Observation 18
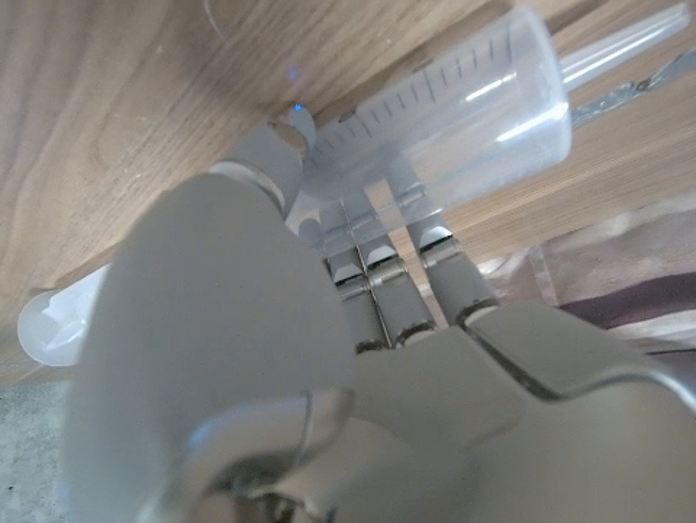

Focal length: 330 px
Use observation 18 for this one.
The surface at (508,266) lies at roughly 43 cm from the camera.
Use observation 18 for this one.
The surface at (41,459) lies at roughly 59 cm from the camera.
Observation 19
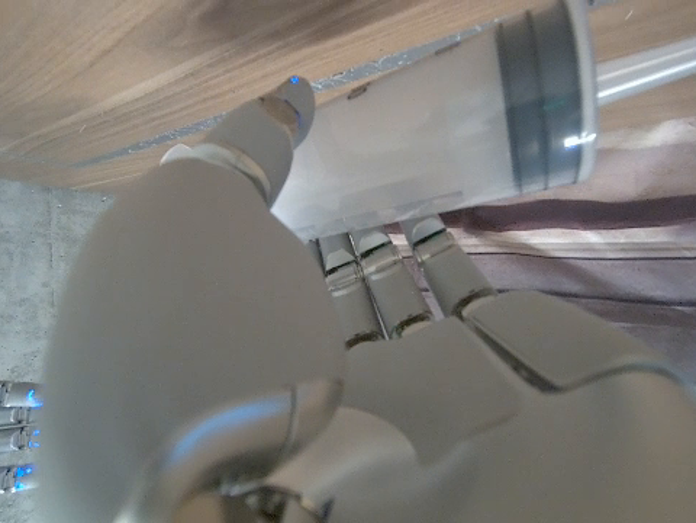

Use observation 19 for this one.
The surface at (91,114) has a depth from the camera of 33 cm.
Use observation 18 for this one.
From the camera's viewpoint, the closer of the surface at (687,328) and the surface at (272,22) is the surface at (272,22).
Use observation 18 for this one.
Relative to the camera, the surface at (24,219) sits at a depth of 14 cm.
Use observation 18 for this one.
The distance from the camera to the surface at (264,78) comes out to 10 cm.
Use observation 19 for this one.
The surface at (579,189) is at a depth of 42 cm.
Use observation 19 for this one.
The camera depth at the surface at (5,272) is 63 cm.
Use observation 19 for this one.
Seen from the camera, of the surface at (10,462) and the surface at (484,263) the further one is the surface at (484,263).
